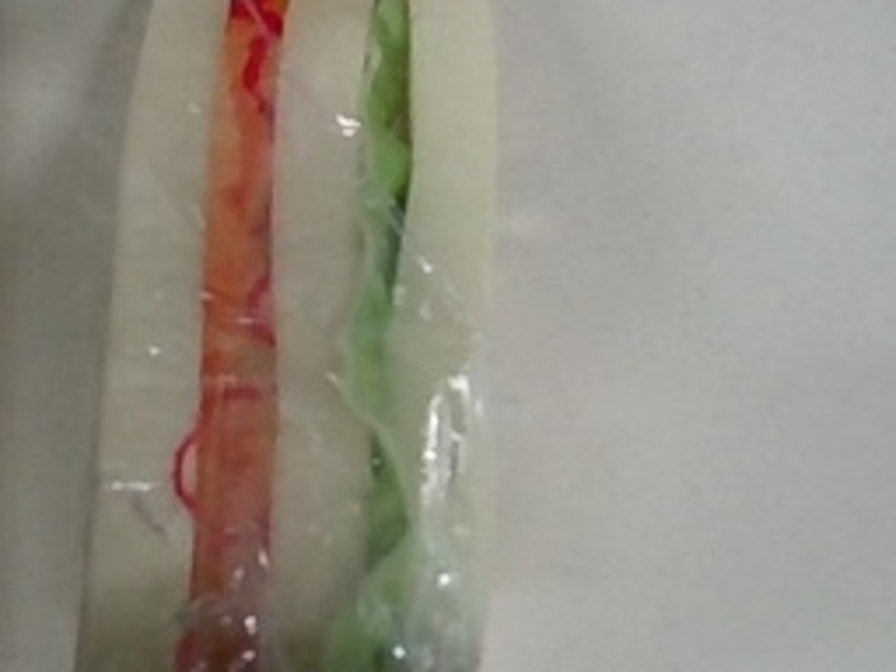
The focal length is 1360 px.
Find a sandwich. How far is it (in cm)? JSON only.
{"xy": [288, 502], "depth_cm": 15.4}
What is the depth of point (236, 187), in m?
0.167
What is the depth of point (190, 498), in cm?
15.4
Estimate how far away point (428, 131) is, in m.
0.173
